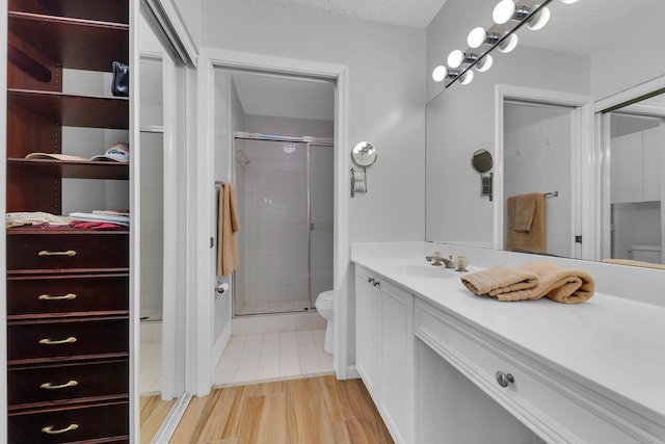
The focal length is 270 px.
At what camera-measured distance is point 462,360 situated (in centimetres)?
75

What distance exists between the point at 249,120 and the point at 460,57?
2.41 meters

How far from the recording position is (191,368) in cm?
159

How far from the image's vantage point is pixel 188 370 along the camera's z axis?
1591mm

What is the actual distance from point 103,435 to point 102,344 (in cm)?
32

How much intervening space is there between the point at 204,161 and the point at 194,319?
934 mm

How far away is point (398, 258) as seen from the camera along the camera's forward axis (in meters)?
1.82

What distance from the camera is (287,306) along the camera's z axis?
9.75 ft

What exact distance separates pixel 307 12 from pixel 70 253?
1.82 m

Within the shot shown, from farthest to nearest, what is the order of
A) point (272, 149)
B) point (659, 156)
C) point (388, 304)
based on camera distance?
point (272, 149) > point (388, 304) > point (659, 156)

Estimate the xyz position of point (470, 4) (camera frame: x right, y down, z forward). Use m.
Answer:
(0.78, -1.23, 1.53)

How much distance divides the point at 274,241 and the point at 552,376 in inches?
114

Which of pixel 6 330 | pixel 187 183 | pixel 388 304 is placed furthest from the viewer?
pixel 187 183

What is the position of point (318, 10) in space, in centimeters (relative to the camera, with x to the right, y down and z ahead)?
(-9, -136, 174)

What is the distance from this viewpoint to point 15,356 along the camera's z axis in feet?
2.26

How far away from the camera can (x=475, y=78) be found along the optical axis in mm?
1518

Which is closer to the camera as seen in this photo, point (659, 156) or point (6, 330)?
point (6, 330)

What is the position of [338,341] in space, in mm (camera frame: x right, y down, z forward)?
(38, 788, 1783)

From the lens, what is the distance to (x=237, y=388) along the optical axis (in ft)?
5.51

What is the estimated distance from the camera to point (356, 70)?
181 centimetres

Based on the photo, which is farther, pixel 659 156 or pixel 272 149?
pixel 272 149

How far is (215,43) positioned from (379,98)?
1076 mm

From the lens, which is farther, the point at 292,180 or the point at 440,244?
the point at 292,180
